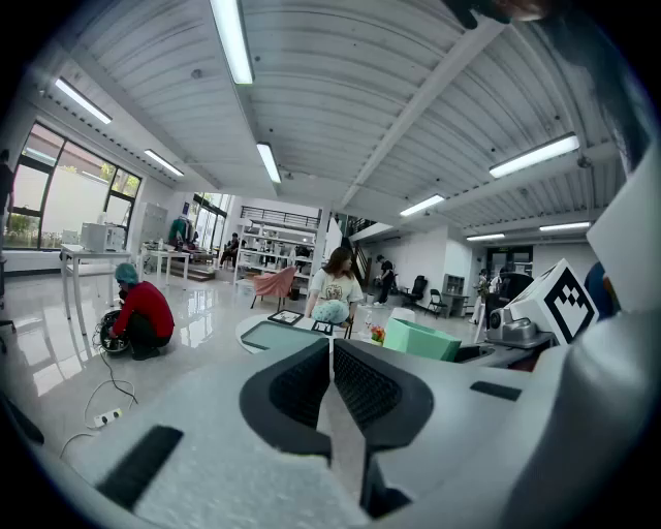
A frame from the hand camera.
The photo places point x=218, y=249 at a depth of 4.88 meters.
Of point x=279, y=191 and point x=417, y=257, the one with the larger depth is point x=417, y=257.
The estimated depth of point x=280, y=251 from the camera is 3.83 meters.
